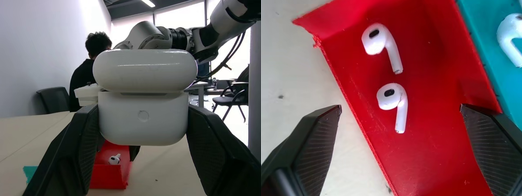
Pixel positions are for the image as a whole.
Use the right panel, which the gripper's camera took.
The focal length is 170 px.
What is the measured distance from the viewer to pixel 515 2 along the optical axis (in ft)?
0.36

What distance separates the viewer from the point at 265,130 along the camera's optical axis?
4.81 inches

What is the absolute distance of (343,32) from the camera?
11.4 cm

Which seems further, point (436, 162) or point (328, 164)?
point (436, 162)

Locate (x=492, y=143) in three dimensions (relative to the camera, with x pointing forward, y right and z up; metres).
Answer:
(0.072, 0.042, -0.019)

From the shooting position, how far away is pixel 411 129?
0.401ft

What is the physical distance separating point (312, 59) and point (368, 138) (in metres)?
0.07

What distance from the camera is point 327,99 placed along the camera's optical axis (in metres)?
0.12

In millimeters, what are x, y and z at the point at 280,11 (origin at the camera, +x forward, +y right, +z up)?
(113, -73, 57)

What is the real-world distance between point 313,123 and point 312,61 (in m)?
0.06

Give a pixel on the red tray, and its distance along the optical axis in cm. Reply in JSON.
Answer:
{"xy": [430, 144], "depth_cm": 12.3}

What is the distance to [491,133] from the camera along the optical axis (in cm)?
7.2

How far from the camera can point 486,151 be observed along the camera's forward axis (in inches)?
2.97

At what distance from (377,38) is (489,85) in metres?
0.07

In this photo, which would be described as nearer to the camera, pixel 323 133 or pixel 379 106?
pixel 323 133

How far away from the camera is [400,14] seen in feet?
0.37

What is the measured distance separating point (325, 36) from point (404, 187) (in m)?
0.12
